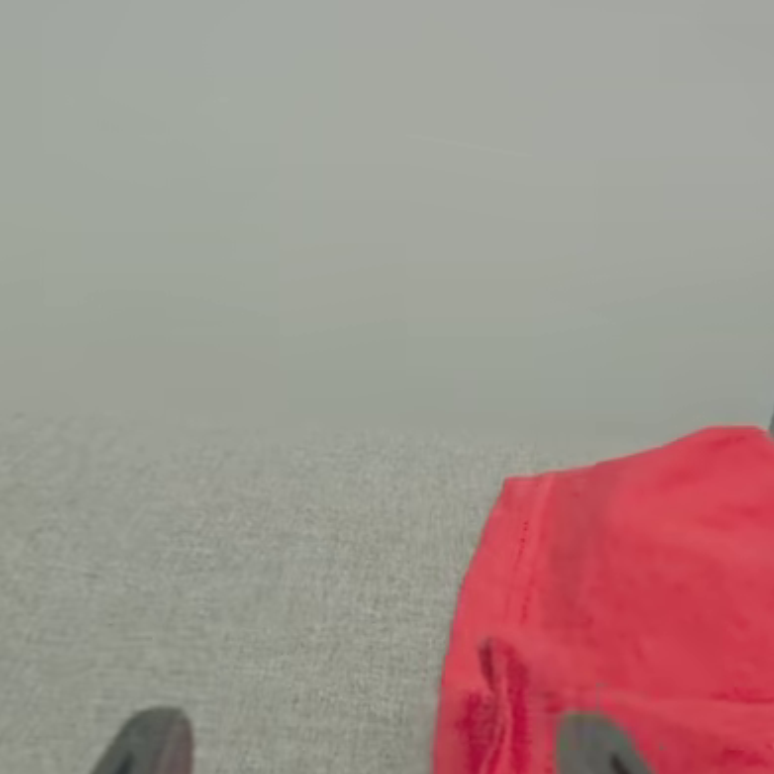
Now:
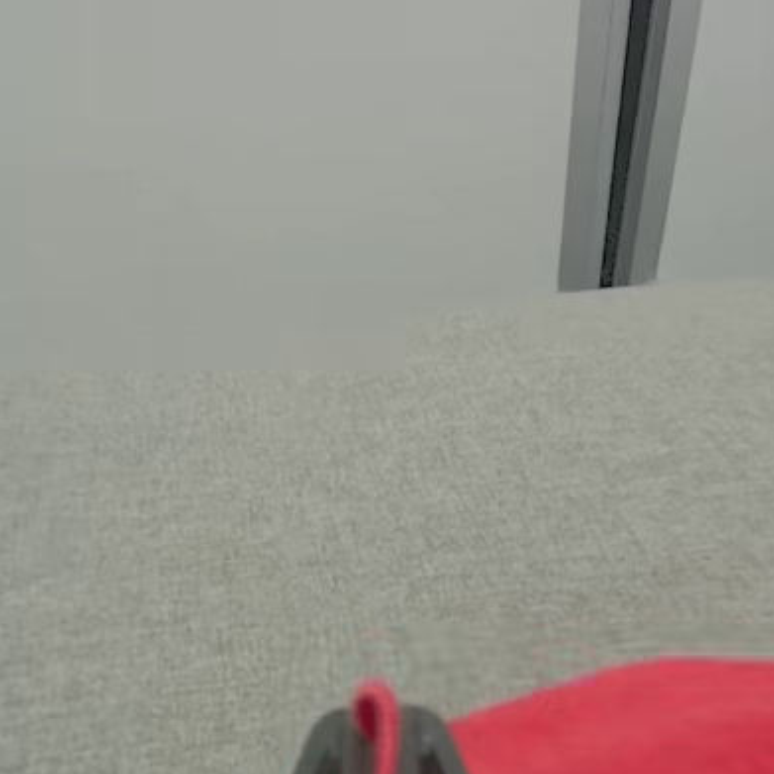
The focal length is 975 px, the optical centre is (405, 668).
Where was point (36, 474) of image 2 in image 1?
[281, 549]
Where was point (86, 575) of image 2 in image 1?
[319, 658]
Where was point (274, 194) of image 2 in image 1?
[509, 302]
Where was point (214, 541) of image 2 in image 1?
[440, 650]
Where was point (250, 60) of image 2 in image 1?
[515, 179]
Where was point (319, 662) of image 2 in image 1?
out of view
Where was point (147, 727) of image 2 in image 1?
out of view
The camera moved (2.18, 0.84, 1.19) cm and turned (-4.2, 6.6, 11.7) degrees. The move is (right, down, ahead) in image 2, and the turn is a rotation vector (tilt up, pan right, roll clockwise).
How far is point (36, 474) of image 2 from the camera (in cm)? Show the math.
Same point in image 1: (281, 549)
Lens distortion: small
With the camera's turn undone = (281, 549) rotated by (4.2, -6.6, -11.7) degrees = (133, 513)
Shift in x = 133 - 36 = 97 px
Pixels from centre = 133 - 405 = -272 px
Depth = (focal length × move right - pixels from centre × move ahead) / shift = (975 × 2.18 - (-272) × 1.19) / 97 = (2125.5 - (-323.68)) / 97 = 2449.18 / 97 = 25.2 cm
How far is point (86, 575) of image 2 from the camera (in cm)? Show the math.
Same point in image 1: (319, 658)
Lens distortion: small
With the camera's turn undone = (319, 658) rotated by (4.2, -6.6, -11.7) degrees = (197, 616)
Shift in x = 197 - 86 = 111 px
Pixels from centre = 197 - 405 = -208 px
Depth = (focal length × move right - pixels from centre × move ahead) / shift = (975 × 2.18 - (-208) × 1.19) / 111 = (2125.5 - (-247.52)) / 111 = 2373.02 / 111 = 21.4 cm
